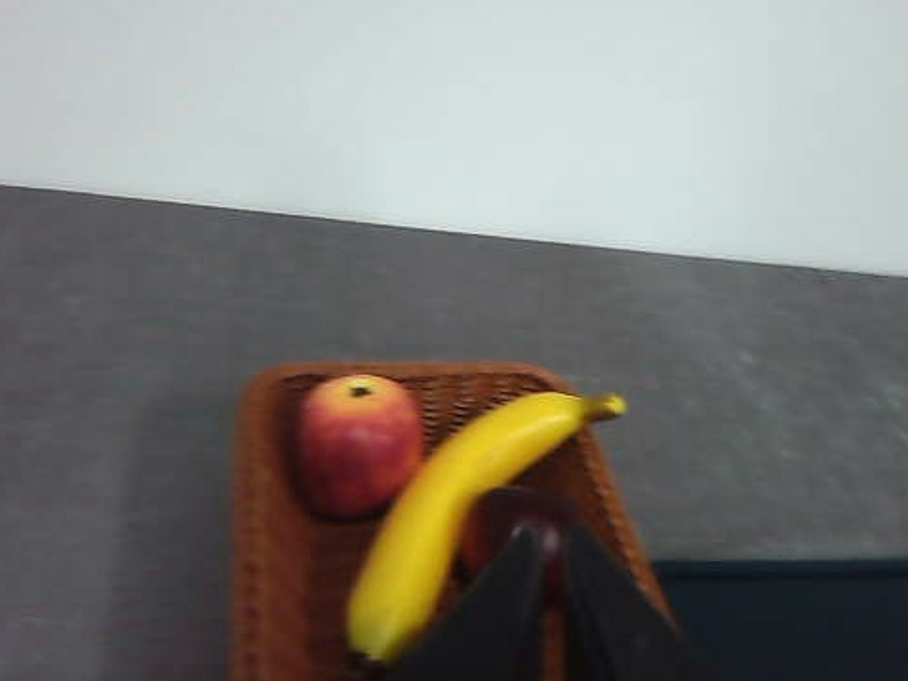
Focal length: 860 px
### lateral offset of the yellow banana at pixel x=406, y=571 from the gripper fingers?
Left by 0.072 meters.

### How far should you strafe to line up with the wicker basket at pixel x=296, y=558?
Left by 0.131 meters.

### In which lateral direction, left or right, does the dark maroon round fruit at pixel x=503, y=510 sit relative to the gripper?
Left.

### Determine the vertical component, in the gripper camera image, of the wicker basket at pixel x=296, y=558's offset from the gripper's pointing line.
Down by 0.183 meters.

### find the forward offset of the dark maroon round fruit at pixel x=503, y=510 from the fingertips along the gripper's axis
0.273 meters.

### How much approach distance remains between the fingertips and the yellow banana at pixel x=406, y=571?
0.249 meters.

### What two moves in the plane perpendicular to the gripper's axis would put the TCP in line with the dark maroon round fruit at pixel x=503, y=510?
Left by 0.026 meters and down by 0.160 meters.

